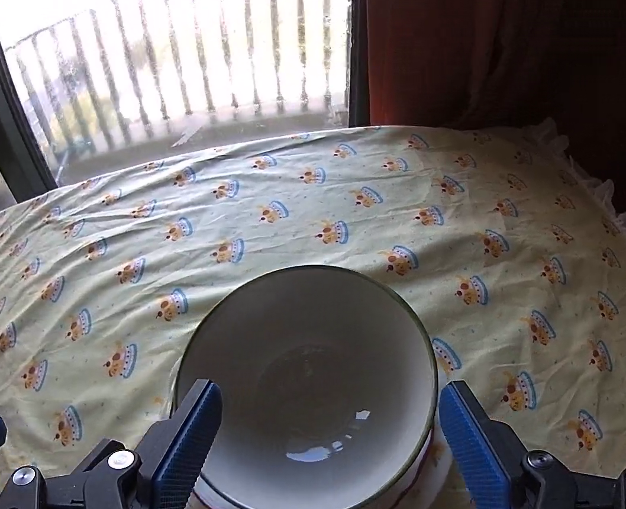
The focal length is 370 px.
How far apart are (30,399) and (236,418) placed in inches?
10.95

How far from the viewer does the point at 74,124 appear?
0.641 metres

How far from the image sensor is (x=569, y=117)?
1.612 feet

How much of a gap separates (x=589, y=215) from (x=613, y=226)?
0.149ft

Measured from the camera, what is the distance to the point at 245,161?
0.514 m

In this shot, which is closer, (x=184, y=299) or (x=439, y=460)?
(x=439, y=460)

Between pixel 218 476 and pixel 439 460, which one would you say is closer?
pixel 218 476

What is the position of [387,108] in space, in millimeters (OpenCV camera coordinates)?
(124, -252, 577)

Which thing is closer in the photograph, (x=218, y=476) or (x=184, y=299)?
(x=218, y=476)

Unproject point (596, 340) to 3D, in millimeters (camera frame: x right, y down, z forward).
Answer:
(298, 82, 290)

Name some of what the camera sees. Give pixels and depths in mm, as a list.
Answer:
- bowl (308,395): 179 mm

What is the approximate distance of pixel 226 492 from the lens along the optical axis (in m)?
0.132

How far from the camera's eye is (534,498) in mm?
56

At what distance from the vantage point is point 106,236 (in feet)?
1.378

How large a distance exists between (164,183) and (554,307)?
0.526m

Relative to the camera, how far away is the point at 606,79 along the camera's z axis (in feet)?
1.261

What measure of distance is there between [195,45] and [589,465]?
0.849 metres

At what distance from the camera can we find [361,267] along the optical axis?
14.11 inches
